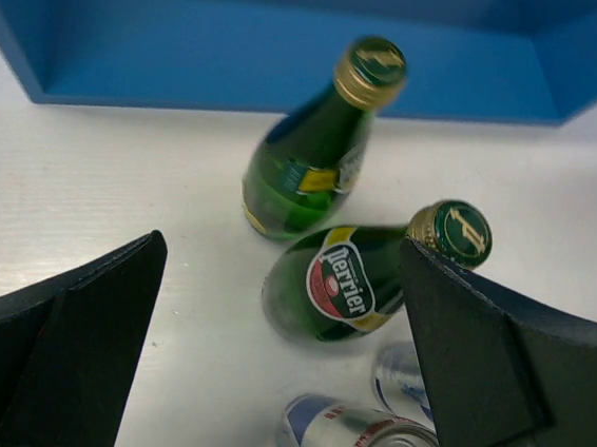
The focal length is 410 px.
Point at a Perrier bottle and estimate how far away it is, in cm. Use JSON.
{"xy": [302, 173], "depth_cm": 22.0}
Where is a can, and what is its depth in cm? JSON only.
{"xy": [315, 420], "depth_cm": 21.7}
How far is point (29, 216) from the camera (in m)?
0.282
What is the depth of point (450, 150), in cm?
39.9
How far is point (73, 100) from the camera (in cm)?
31.2
